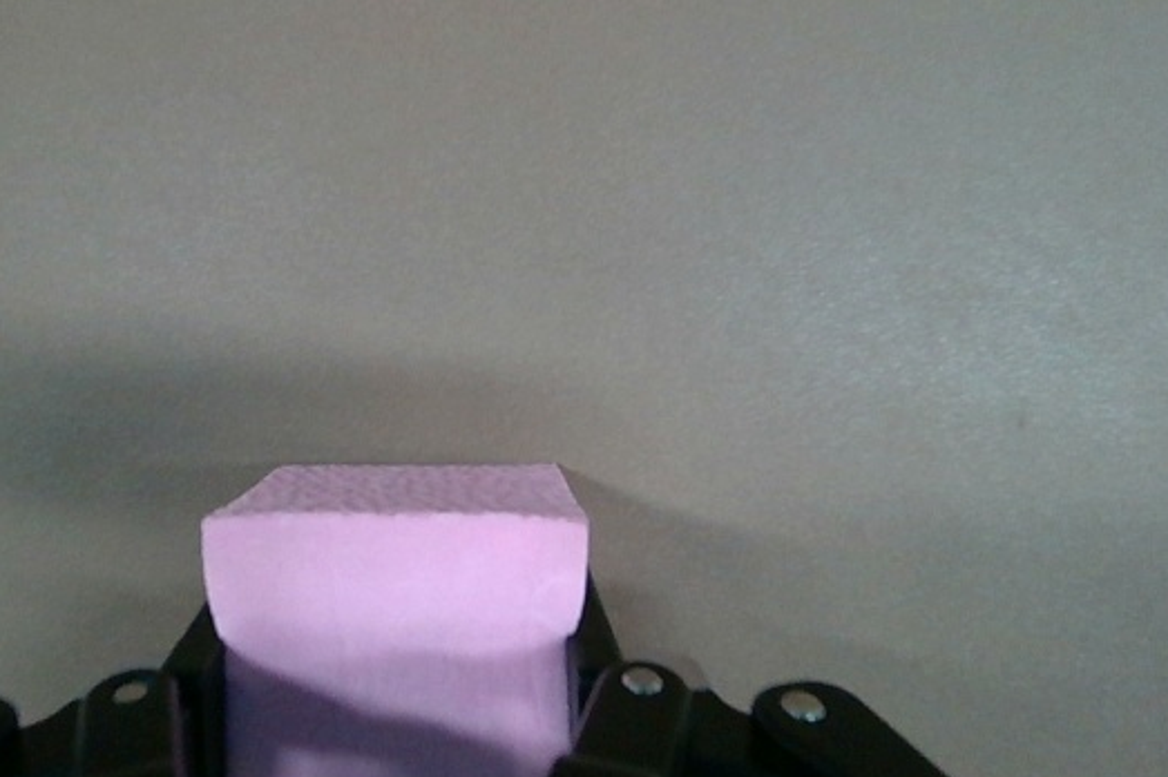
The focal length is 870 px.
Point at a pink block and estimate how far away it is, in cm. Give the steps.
Pixel: (398, 606)
Opposite edges: (226, 641), (563, 641)
Size in the image = 563 − 226 = 337 px
Actual size ≈ 4.9 cm
Distance from the camera = focal length × actual size / size in the image = 870 × 4.9 / 337 = 12.6 cm
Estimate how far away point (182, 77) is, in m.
0.20
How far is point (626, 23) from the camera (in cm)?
19.1
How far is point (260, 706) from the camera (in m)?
0.12
